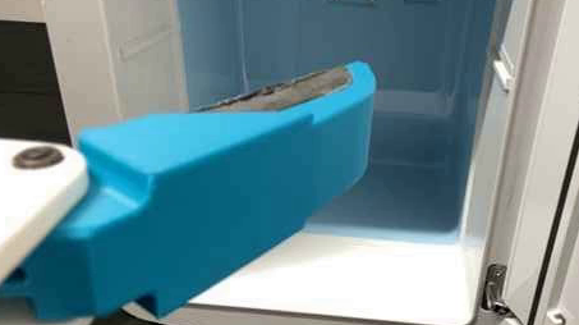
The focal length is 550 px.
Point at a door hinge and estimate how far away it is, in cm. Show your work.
Pixel: (496, 273)
Edges: (492, 265), (496, 312)
Apparent size = sqrt((496 - 492)^2 + (312 - 265)^2) = 47 px
True size: about 2.7 cm
Distance = focal length * true size / apparent size = 550 * 2.7 / 47 = 31.6 cm
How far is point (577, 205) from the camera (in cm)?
25.9
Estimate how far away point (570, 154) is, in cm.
25.8
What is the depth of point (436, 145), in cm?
52.1
